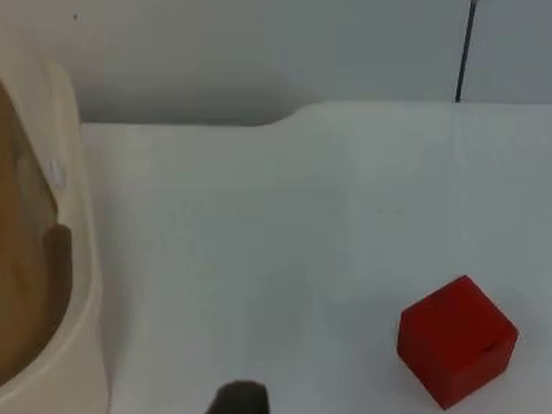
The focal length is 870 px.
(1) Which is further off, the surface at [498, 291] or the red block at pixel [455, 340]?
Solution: the surface at [498, 291]
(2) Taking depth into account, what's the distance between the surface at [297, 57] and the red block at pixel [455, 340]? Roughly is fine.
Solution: 276 mm
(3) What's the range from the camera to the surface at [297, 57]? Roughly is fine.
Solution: 681 mm
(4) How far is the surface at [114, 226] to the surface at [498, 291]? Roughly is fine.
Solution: 279 mm
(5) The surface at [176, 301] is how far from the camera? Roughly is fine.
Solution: 598 mm
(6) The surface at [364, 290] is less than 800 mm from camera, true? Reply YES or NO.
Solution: YES
